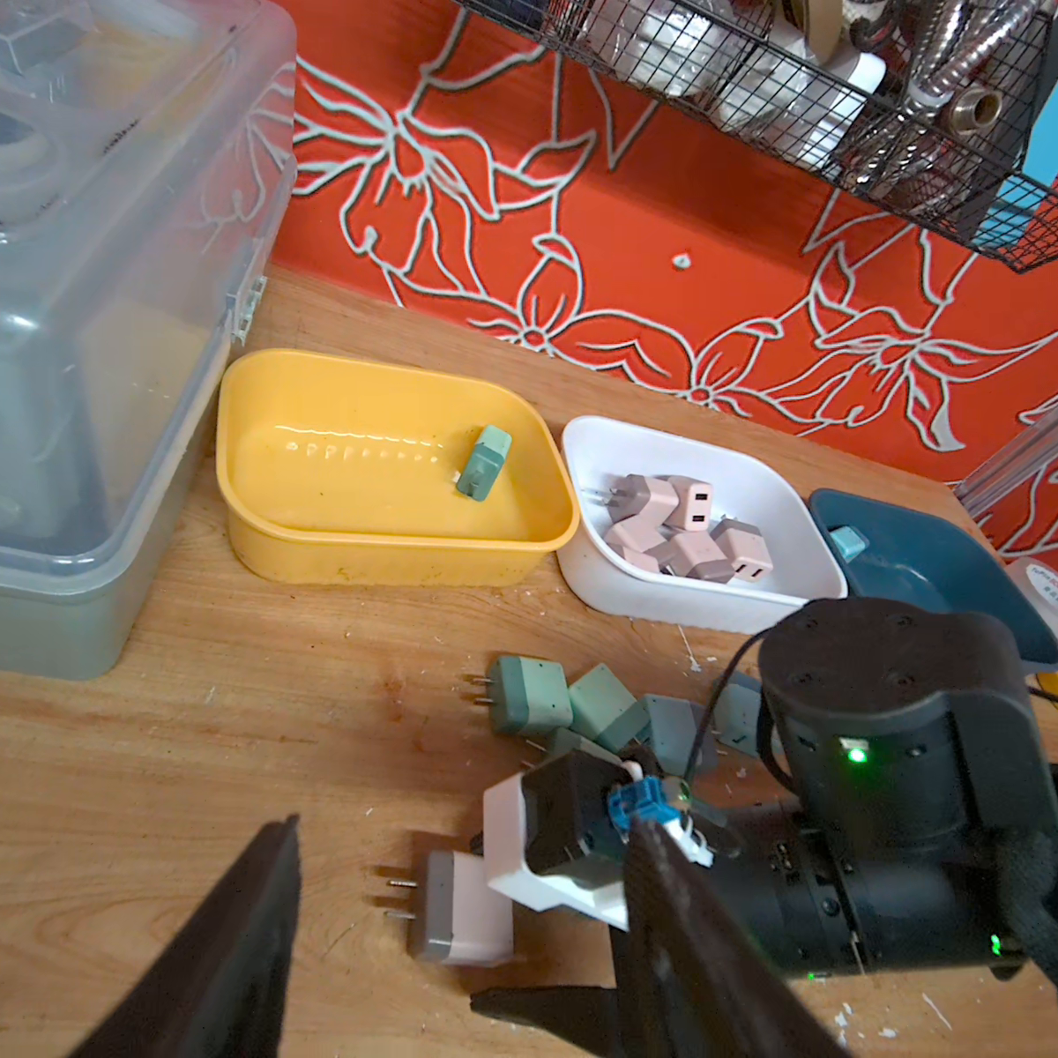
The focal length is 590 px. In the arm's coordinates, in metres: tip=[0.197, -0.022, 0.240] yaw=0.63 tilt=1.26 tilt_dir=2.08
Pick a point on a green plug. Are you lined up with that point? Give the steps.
Green plug: pixel (488, 453)
Going straight down, the gripper lands at: (278, 1018)
Gap right in the picture ~ 0.093 m
Gap up in the picture ~ 0.322 m
Picture right, in the arm's axes = (cos(yaw), sin(yaw)) = (cos(0.63), sin(0.63)) = (0.808, 0.589)
Picture up, in the arm's axes = (-sin(yaw), cos(yaw)) = (-0.589, 0.808)
Move = gap right * picture right + gap up * picture up = 0.093 * (0.808, 0.589) + 0.322 * (-0.589, 0.808) = (-0.115, 0.315) m
New position = tip + move = (0.197, -0.022) + (-0.115, 0.315) = (0.082, 0.293) m
Length of the move = sqrt((-0.115)**2 + 0.315**2) = 0.335 m
Lined up (within 0.02 m)? 0.335 >= 0.02, so no
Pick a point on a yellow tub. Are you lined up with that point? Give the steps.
Yellow tub: pixel (342, 438)
Going straight down, the gripper lands at: (278, 1018)
Gap right in the picture ~ -0.017 m, ignoring height (the point only appears right of the landing spot because of the viewpoint)
Gap up in the picture ~ 0.340 m
Picture right, in the arm's axes = (cos(yaw), sin(yaw)) = (cos(0.63), sin(0.63)) = (0.808, 0.589)
Picture up, in the arm's axes = (-sin(yaw), cos(yaw)) = (-0.589, 0.808)
Move = gap right * picture right + gap up * picture up = -0.017 * (0.808, 0.589) + 0.340 * (-0.589, 0.808) = (-0.214, 0.265) m
New position = tip + move = (0.197, -0.022) + (-0.214, 0.265) = (-0.017, 0.243) m
Length of the move = sqrt((-0.214)**2 + 0.265**2) = 0.341 m
Lined up (within 0.02 m)? 0.341 >= 0.02, so no
